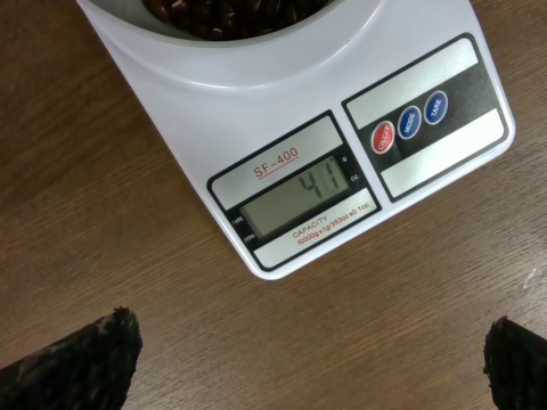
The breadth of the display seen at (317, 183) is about 1.7 centimeters.
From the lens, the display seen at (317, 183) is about 18.0 centimeters away.
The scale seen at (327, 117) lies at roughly 17.2 centimeters from the camera.
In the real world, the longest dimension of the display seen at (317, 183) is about 5.1 centimeters.
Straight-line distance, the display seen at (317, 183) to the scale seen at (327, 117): 3.2 centimeters.
